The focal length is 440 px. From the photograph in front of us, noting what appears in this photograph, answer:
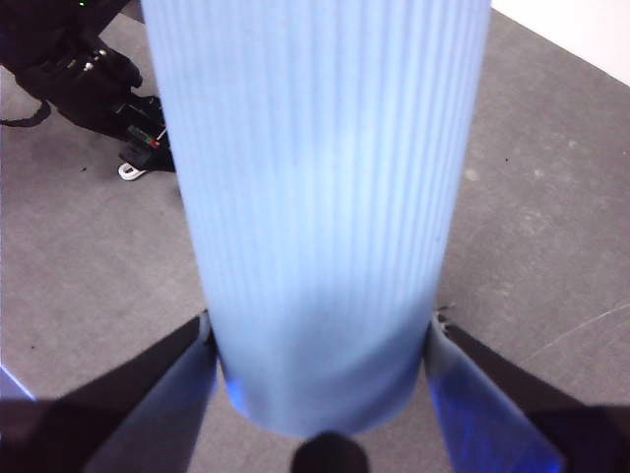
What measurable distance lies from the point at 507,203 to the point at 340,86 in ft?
1.542

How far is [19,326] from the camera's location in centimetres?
34.1

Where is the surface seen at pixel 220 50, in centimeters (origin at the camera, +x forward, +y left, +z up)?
(6.7, 1.5, 2.8)

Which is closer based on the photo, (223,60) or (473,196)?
(223,60)

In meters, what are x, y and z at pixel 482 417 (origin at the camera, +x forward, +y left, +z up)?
(0.093, -0.034, -0.038)

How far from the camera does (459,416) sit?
0.104 metres

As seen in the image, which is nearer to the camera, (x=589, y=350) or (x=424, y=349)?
(x=424, y=349)

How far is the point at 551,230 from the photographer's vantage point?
483 millimetres

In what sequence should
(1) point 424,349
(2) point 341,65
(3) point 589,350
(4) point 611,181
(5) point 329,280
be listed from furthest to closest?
(4) point 611,181, (3) point 589,350, (1) point 424,349, (5) point 329,280, (2) point 341,65

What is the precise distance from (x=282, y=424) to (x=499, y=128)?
529mm

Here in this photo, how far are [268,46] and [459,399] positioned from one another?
0.086 m

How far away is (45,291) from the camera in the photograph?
1.176 feet

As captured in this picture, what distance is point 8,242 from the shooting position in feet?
1.224

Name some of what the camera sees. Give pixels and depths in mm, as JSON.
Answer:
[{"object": "cup", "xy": [315, 197], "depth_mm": 78}]

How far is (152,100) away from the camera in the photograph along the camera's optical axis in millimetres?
400

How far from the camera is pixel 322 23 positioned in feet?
0.207

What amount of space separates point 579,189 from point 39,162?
22.61 inches

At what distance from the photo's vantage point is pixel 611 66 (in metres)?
0.644
